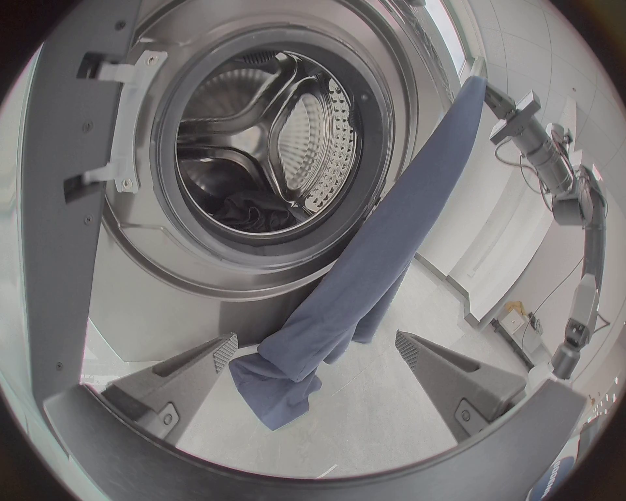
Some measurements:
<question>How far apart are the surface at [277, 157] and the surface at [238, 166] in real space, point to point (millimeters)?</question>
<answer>about 111 millimeters</answer>
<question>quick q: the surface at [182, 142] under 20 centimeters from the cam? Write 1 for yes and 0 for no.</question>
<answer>0</answer>
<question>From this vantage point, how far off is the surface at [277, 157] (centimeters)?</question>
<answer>about 43.2 centimeters</answer>
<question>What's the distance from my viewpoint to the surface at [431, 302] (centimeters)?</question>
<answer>about 118.5 centimeters</answer>
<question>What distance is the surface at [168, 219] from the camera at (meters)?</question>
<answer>about 0.146 meters</answer>
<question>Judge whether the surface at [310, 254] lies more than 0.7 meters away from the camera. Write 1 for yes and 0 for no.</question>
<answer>0</answer>
